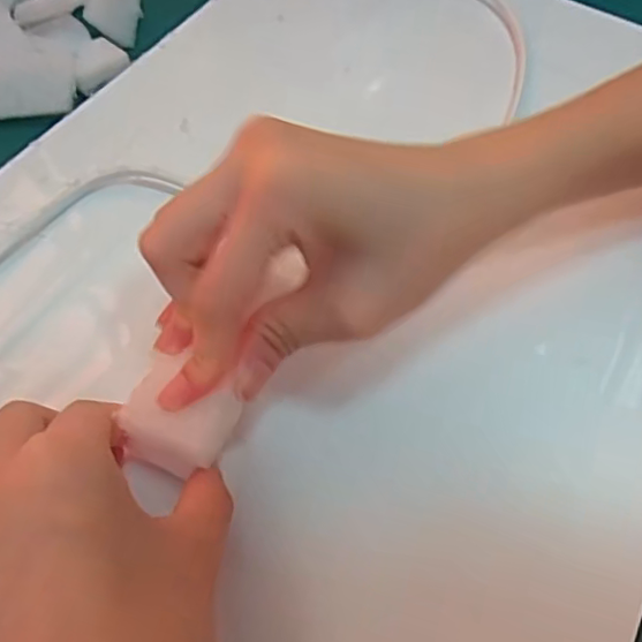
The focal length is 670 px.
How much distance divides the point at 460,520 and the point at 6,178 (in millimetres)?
232

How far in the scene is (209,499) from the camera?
19.2cm

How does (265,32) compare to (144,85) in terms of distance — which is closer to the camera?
(144,85)

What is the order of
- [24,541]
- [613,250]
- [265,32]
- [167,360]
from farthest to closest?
[265,32]
[613,250]
[167,360]
[24,541]

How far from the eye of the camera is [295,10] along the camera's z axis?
37.4 cm

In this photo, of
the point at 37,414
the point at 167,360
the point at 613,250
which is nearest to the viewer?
the point at 37,414

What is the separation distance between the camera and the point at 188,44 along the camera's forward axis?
35.2 centimetres

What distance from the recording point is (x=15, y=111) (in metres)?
0.319

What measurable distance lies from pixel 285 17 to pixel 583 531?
0.295 metres

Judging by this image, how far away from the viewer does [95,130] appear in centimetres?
30.8

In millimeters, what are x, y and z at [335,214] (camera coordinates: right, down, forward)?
(4, -29, 184)

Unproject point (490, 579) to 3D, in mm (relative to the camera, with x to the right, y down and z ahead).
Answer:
(56, 86, 223)

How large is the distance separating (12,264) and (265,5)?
20.6cm

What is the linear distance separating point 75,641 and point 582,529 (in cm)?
17.0

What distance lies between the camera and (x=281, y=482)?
22.9 centimetres

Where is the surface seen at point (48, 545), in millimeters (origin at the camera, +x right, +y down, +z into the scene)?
(-57, 47, 138)

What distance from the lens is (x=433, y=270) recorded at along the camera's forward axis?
0.645 ft

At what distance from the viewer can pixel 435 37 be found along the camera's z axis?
0.367m

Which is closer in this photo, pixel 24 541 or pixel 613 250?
pixel 24 541

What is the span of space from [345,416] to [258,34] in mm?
228

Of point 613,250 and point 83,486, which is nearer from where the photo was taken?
point 83,486

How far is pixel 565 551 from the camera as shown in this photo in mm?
227
